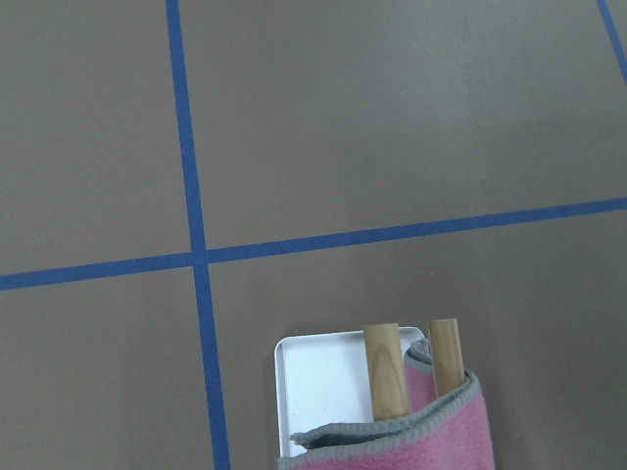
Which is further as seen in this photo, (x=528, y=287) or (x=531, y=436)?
(x=528, y=287)

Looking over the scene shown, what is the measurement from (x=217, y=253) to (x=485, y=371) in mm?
212

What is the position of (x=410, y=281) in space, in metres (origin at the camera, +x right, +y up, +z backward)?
(0.072, -0.033, -0.339)

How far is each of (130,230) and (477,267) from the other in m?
0.256

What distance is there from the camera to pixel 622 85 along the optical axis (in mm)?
416

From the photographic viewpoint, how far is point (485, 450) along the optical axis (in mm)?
195

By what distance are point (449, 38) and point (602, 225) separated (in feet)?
0.673

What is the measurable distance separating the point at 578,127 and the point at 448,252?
173 mm

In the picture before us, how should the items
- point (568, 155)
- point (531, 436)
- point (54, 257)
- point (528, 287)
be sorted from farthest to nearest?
point (568, 155) > point (528, 287) > point (531, 436) > point (54, 257)

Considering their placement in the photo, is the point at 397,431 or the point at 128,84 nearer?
the point at 397,431

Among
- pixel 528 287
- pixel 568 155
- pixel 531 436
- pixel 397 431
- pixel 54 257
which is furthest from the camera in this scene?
pixel 568 155

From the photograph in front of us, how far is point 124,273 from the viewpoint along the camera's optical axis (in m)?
0.309

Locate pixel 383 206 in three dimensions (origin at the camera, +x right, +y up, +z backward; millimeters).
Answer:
(53, 24, -350)

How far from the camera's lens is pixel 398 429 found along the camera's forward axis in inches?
6.96

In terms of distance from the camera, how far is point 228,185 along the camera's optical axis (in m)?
0.335

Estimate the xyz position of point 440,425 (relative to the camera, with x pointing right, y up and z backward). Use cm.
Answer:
(5.0, -7.4, -18.0)

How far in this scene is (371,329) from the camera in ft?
0.630

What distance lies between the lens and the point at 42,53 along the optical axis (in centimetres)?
33.7

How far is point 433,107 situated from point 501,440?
0.853ft

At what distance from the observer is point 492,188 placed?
368 millimetres

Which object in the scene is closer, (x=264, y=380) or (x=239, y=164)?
(x=264, y=380)

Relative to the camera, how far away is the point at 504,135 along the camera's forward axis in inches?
15.04

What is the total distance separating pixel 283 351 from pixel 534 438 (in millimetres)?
191
